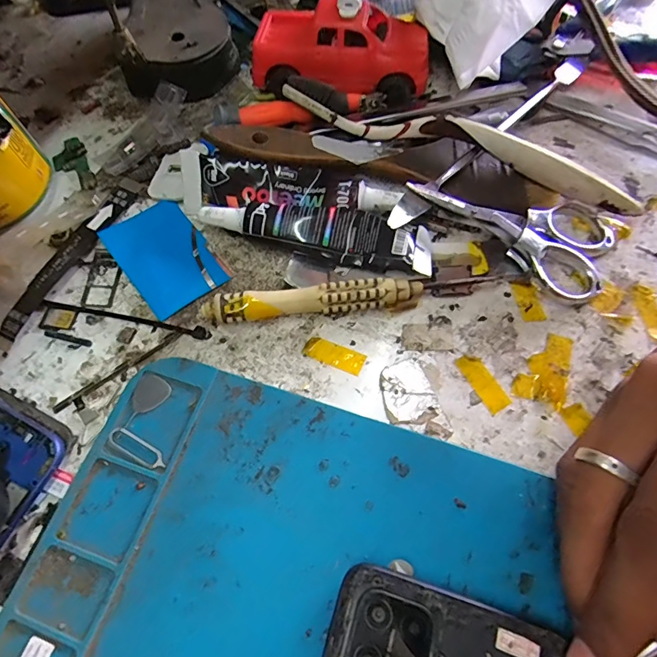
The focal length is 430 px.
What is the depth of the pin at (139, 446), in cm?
16.9
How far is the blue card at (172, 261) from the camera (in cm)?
20.6
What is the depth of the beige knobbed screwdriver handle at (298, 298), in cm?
18.8
